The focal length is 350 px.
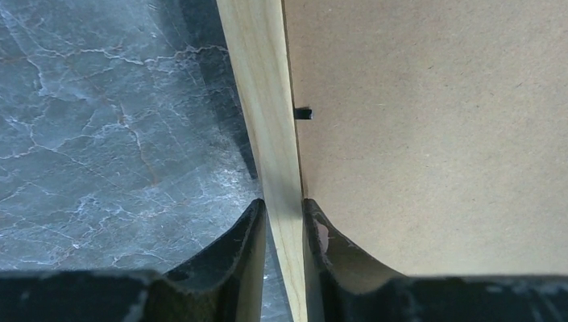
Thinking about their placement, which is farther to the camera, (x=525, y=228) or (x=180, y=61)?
(x=525, y=228)

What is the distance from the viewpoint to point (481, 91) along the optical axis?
0.416 ft

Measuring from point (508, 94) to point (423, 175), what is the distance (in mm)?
47

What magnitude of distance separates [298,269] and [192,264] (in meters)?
0.111

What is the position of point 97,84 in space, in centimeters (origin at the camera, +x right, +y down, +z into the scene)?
(-5.8, -2.4, 10.8)

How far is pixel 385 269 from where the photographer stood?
0.076 m

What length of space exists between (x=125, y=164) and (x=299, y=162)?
0.219 feet

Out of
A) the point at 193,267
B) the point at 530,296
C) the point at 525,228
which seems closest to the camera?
the point at 530,296

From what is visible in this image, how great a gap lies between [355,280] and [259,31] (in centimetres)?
6.9

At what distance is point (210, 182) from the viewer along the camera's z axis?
14.7 centimetres

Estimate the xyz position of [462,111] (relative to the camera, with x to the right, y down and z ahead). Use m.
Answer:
(0.068, -0.019, 0.132)

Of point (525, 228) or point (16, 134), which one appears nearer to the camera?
point (16, 134)

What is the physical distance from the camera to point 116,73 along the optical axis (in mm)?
106

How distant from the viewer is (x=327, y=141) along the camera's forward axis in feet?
0.443

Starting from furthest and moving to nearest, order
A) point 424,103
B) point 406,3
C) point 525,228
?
point 525,228
point 424,103
point 406,3

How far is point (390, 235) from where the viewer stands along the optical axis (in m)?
0.187

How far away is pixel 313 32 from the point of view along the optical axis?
4.08 inches

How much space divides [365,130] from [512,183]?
0.299 ft

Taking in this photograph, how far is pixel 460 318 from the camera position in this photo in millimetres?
31

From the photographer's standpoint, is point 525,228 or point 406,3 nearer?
point 406,3

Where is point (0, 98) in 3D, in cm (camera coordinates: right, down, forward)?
(-8.7, -1.9, 10.7)

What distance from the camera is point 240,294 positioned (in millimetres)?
69

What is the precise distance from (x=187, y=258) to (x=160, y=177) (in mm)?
65
